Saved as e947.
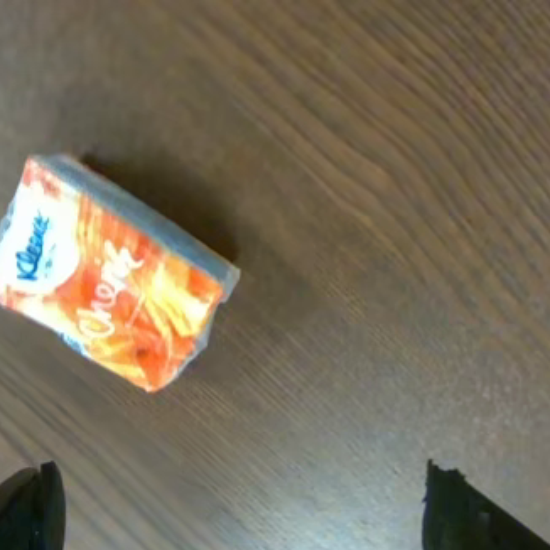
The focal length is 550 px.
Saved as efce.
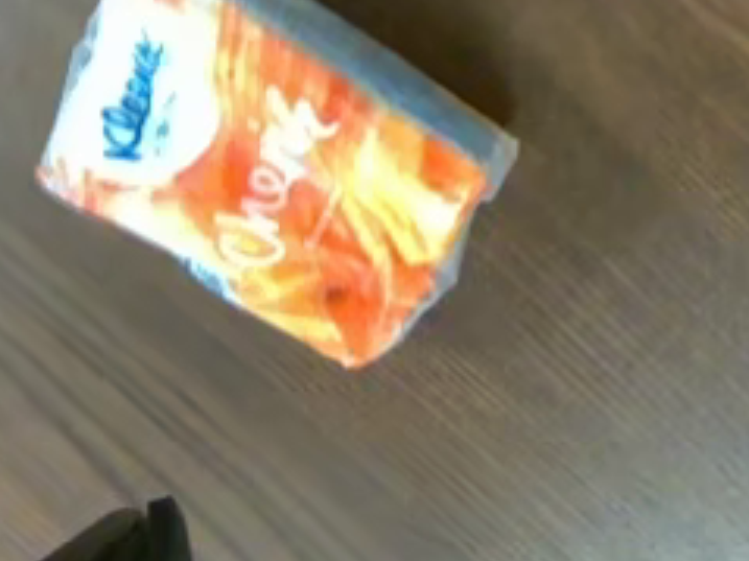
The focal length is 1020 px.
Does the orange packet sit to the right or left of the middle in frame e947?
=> left
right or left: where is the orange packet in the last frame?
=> left
